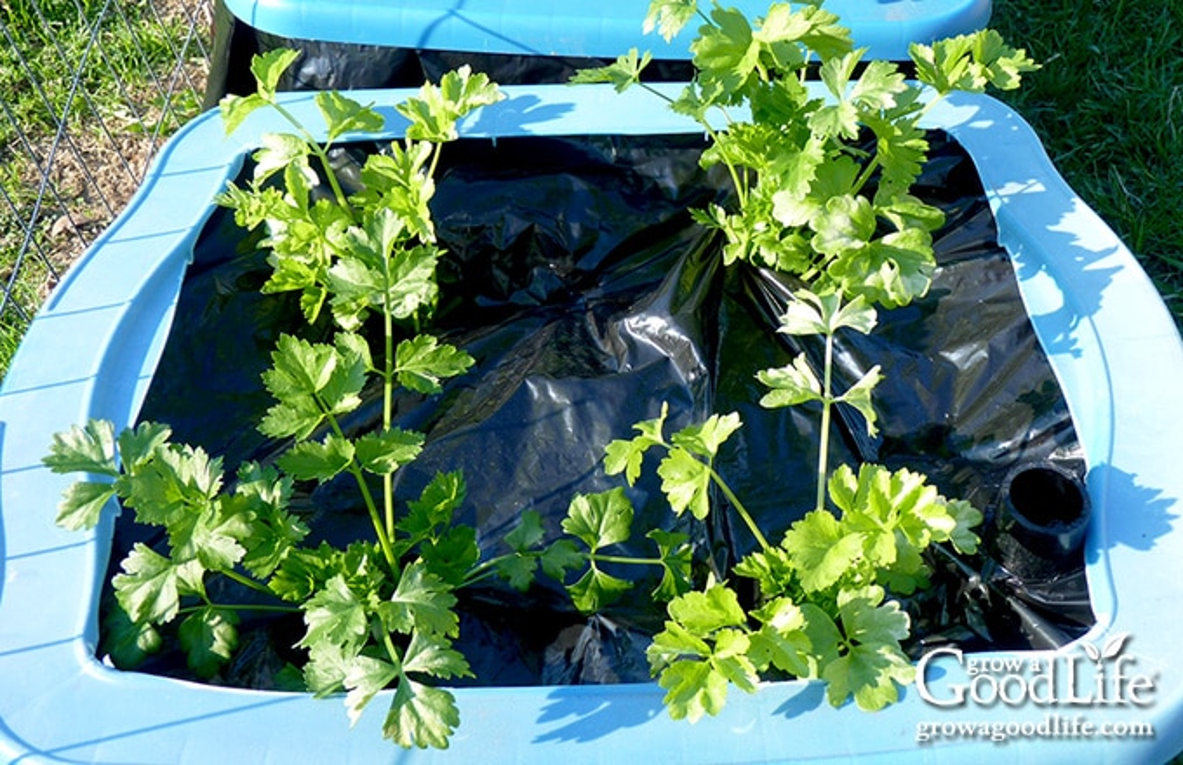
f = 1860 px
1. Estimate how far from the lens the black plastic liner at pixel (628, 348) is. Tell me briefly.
Approximately 37 inches.
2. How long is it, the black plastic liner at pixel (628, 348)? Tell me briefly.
Around 18 inches, longest side.
